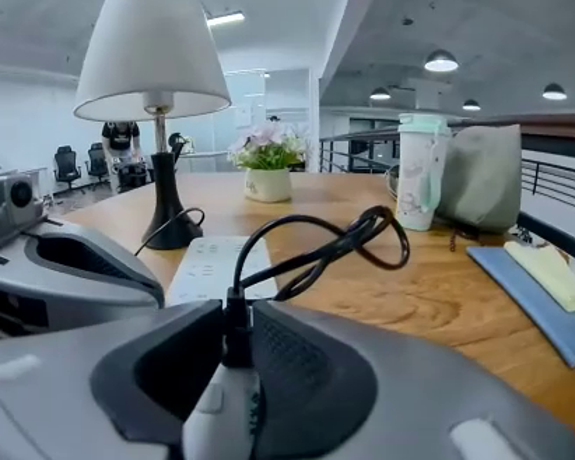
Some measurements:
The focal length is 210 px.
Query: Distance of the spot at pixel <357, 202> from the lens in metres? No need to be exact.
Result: Approx. 0.5 m
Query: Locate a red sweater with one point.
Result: Red sweater not visible
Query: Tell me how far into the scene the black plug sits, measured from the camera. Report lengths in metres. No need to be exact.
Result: Approx. 0.1 m
